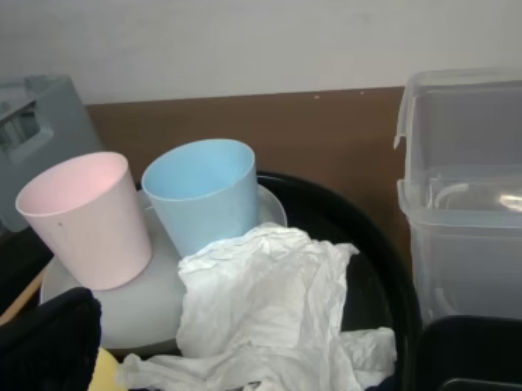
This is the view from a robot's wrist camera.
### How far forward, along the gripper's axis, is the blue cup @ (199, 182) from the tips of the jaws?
approximately 23.0 centimetres

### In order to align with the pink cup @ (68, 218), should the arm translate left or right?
left

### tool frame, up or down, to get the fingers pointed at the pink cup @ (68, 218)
down

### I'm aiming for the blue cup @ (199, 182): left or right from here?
left

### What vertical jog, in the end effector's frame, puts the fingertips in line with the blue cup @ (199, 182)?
down: 9.7 centimetres

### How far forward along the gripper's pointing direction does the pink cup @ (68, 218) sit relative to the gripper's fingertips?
approximately 17.4 centimetres

